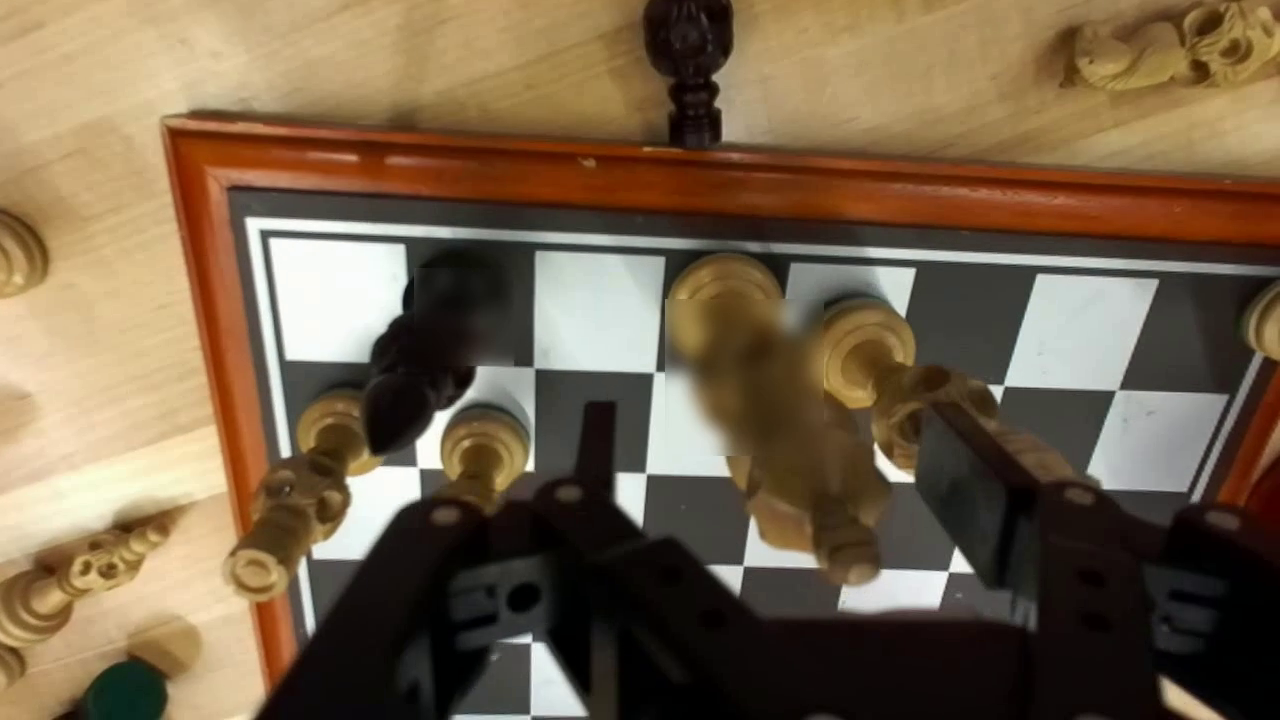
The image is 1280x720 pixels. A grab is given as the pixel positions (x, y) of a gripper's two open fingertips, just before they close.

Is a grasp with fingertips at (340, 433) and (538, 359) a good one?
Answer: Yes

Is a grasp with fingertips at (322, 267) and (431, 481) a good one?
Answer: Yes

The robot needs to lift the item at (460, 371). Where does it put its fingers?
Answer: [[387, 296], [452, 449]]

